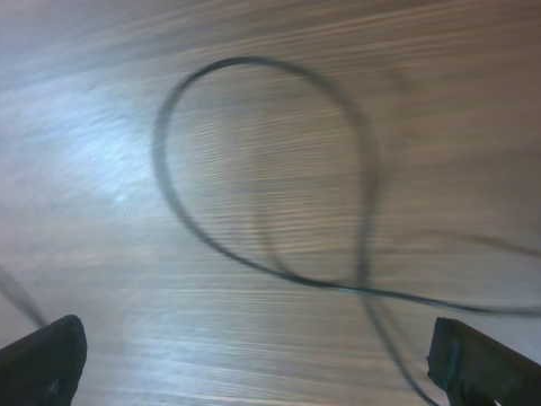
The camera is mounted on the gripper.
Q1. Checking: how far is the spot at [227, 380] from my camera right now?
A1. 29.3 centimetres

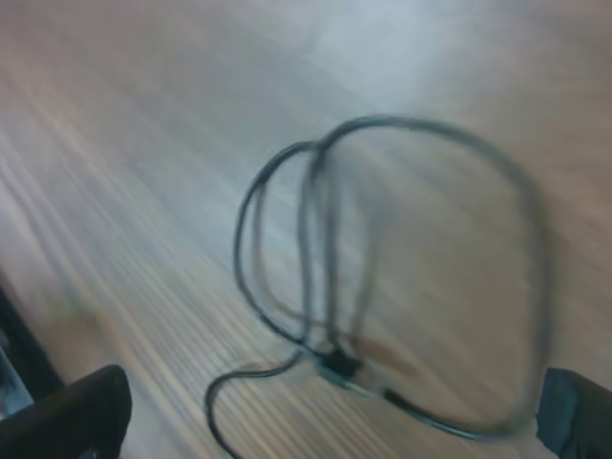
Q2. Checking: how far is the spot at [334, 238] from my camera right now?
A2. 20.8 centimetres

